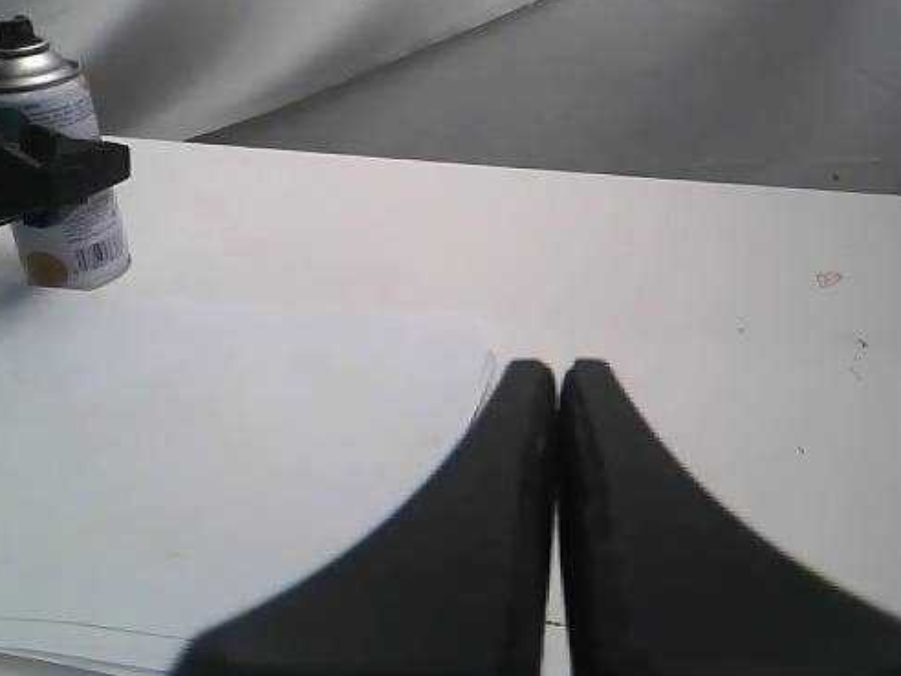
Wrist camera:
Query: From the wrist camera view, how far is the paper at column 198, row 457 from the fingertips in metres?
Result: The fingertips are 0.341 m from the paper at column 198, row 457.
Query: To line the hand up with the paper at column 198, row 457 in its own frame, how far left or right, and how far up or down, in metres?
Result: To line the gripper up with the paper at column 198, row 457 in its own frame, it should move 0.156 m left and 0.172 m down.
